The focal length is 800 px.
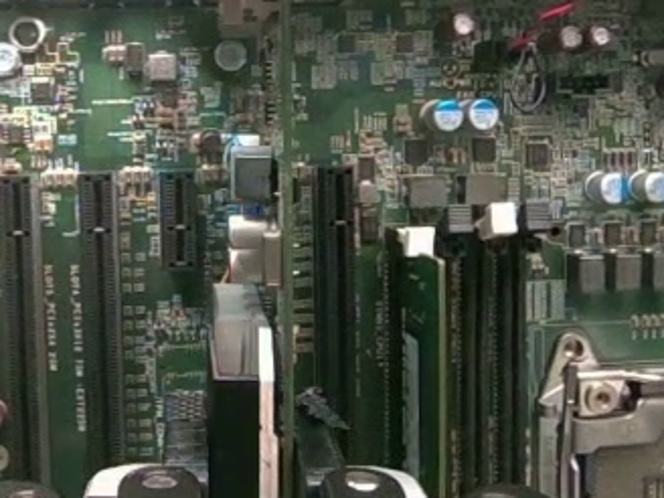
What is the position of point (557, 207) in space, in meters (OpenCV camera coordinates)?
(0.061, -0.012, 0.229)

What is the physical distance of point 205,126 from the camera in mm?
206

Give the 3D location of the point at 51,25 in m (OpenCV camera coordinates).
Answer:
(-0.072, -0.058, 0.194)

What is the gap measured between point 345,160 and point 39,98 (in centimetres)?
8.2

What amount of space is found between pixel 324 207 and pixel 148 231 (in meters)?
0.047

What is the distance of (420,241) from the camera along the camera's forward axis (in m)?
0.202

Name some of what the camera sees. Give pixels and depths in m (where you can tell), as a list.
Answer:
- gpu (241, 377)
- green motherboard (90, 100): 0.199 m

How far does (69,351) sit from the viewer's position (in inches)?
8.11

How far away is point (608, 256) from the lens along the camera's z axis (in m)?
0.231

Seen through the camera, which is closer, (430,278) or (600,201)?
(430,278)

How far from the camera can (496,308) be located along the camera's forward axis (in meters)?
0.226

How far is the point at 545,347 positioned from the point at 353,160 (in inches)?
2.94

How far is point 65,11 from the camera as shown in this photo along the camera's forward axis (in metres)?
0.194

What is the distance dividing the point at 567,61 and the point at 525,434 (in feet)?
0.335

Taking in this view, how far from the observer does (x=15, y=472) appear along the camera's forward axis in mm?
206

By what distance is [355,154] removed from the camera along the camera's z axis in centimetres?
21.5

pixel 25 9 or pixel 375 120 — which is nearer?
pixel 25 9
